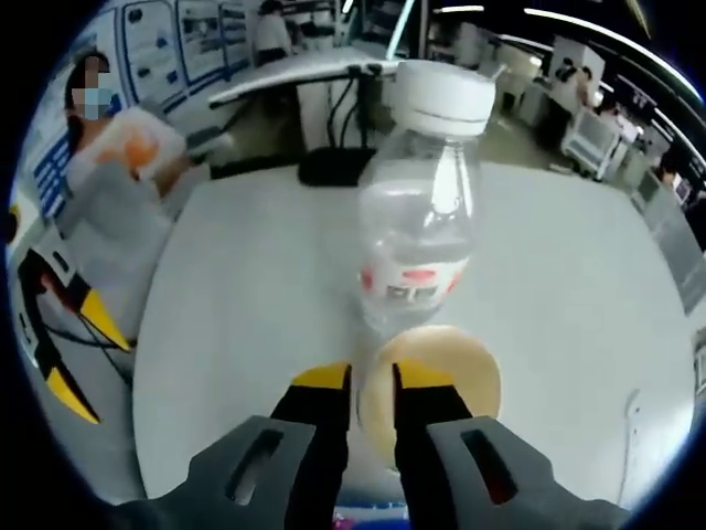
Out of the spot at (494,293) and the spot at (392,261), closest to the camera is the spot at (392,261).
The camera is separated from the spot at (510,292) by 200 millimetres.
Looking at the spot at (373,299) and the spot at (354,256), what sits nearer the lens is the spot at (373,299).
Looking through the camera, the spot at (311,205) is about 264 millimetres away.
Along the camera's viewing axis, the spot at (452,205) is 78 millimetres out.
